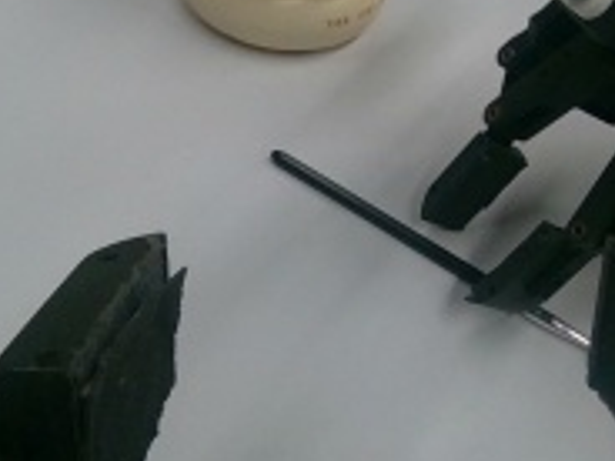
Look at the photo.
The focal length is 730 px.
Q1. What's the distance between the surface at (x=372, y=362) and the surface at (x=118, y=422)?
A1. 17.0 cm

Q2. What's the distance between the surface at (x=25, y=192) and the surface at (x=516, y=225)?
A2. 19.0 cm

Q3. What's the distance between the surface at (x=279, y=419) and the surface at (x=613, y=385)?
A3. 14.5 cm

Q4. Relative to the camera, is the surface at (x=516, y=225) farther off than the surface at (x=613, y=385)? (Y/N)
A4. Y

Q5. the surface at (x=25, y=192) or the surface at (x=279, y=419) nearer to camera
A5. the surface at (x=279, y=419)

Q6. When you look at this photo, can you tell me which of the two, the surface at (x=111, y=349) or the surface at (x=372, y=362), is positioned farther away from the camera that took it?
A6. the surface at (x=372, y=362)

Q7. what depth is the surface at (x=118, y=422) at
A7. 7.8 cm

